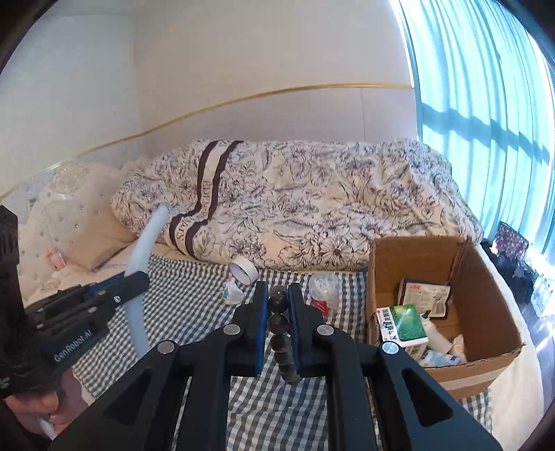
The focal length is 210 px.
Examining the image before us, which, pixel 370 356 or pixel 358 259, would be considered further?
pixel 358 259

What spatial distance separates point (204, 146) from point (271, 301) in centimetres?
99.1

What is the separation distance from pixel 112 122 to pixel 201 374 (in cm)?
194.5

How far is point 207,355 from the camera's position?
6.3 cm

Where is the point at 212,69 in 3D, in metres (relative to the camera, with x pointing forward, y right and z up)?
(1.097, -0.442, 1.116)

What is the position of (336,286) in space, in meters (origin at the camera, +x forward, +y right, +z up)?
(0.401, 0.117, -0.105)

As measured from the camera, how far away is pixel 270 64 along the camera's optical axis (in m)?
1.001

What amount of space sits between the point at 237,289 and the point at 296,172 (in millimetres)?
495

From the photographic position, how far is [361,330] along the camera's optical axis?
364 mm

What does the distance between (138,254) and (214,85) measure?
1.452 m

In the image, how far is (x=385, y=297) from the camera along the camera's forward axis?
42.1 cm

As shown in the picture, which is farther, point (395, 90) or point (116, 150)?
point (116, 150)

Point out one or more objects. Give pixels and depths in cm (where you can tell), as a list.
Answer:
- box [486, 312]
- shared bed [312, 208]: 66.7 cm

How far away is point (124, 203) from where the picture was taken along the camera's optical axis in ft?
2.799

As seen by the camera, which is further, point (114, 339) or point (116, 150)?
point (116, 150)

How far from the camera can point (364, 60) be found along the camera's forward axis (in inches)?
32.85

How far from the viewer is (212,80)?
113.9 centimetres

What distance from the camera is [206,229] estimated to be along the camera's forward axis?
0.703 metres
